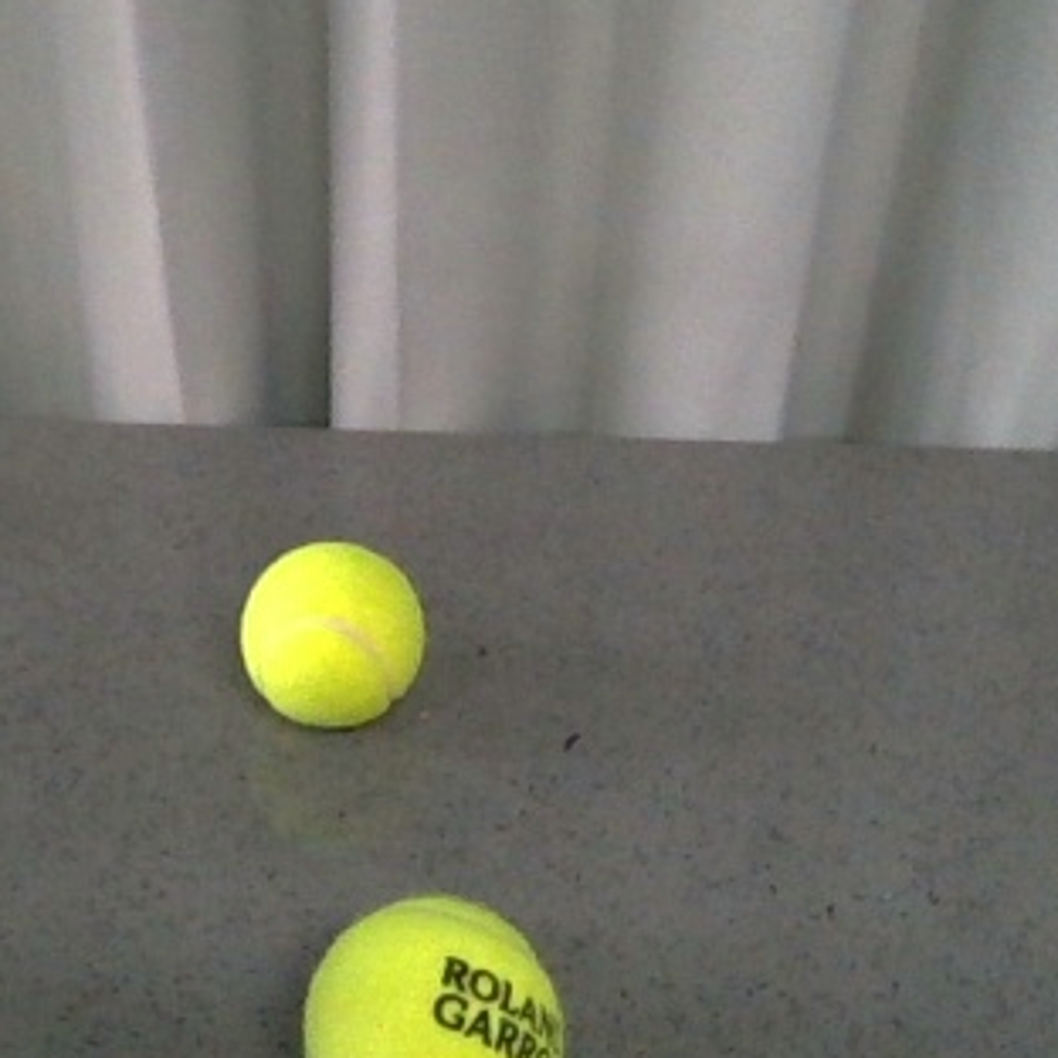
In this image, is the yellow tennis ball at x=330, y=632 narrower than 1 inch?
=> No.
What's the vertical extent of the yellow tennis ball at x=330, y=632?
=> About 2.5 inches.
